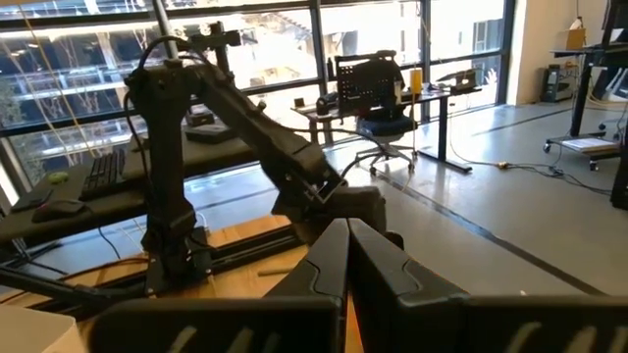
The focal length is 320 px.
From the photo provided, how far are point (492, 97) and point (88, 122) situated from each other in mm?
5476

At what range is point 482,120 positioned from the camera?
4.671 m

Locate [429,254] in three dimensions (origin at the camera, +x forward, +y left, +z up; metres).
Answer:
(2.004, -0.689, -0.493)

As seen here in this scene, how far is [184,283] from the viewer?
24.30 inches

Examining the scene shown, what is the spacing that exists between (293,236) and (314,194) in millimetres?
308

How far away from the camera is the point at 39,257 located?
2420 millimetres

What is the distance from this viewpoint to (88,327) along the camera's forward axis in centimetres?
54.4

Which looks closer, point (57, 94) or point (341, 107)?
point (341, 107)

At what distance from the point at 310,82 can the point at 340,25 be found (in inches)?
30.30

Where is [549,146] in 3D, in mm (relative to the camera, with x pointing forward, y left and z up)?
(3286, -2386, 312)

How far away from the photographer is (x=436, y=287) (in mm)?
61

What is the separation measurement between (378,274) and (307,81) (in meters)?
3.896

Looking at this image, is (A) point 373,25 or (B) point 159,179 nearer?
(B) point 159,179

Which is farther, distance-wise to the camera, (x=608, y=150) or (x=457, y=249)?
(x=608, y=150)

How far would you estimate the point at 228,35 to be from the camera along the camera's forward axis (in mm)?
1168

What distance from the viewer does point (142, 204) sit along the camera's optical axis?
89.1 centimetres

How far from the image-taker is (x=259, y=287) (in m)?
0.600

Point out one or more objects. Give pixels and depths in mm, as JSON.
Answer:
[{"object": "bin", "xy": [35, 331], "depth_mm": 484}]
